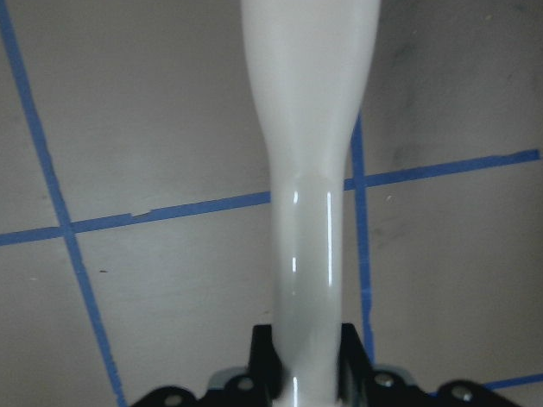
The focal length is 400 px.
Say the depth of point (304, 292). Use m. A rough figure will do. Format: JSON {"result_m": 0.13}
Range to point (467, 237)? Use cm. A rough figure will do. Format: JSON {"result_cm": 35}
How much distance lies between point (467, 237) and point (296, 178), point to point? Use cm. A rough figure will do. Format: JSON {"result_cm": 28}
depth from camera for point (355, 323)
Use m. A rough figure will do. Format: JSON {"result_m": 0.38}
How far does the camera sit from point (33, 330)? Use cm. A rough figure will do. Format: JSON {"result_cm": 36}
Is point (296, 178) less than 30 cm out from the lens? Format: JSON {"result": true}
